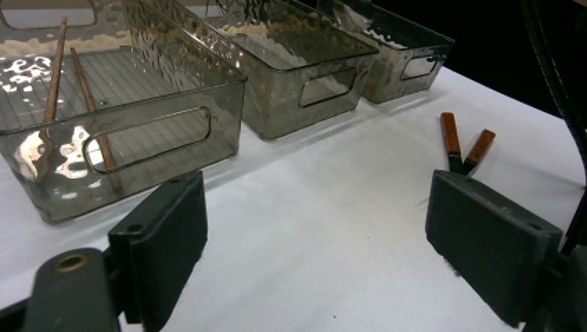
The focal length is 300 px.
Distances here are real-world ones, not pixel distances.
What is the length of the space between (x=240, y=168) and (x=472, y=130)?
12.79 inches

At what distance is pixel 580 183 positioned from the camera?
354 millimetres

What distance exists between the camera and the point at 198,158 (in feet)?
0.799

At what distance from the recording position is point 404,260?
0.224m

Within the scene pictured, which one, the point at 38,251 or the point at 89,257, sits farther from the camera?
the point at 38,251

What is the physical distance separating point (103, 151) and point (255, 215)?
5.19 inches

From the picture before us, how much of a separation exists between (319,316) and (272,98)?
0.177m

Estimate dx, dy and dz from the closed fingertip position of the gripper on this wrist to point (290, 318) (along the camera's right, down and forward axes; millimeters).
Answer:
(-12, 85, 65)

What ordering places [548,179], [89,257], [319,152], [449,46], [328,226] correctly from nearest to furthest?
1. [89,257]
2. [328,226]
3. [319,152]
4. [548,179]
5. [449,46]

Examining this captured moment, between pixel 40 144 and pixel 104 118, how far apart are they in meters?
0.033

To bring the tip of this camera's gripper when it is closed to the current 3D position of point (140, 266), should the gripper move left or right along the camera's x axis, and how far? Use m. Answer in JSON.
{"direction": "left", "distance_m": 0.043}

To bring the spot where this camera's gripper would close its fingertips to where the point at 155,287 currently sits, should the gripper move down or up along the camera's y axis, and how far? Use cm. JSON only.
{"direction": "down", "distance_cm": 2.0}

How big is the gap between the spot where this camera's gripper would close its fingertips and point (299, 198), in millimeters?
140

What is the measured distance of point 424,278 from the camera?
8.47 inches

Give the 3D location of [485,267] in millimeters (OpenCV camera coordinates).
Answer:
(50, 26, 77)

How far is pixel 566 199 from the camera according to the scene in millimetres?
323

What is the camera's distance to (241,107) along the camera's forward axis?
243 millimetres

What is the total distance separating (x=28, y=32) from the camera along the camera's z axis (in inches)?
12.80

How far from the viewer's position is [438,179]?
0.093 m

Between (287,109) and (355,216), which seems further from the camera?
(287,109)

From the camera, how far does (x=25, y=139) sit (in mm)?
153

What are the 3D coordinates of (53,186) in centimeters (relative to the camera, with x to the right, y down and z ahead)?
(-14.1, 1.2, 17.6)

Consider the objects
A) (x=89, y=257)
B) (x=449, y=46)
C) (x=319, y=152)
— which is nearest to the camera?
(x=89, y=257)

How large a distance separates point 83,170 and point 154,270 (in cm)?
15.4

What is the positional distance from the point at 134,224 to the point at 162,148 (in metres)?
0.208

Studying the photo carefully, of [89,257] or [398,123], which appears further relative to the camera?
[398,123]

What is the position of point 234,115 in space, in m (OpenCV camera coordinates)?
(-0.046, -0.041, 0.243)
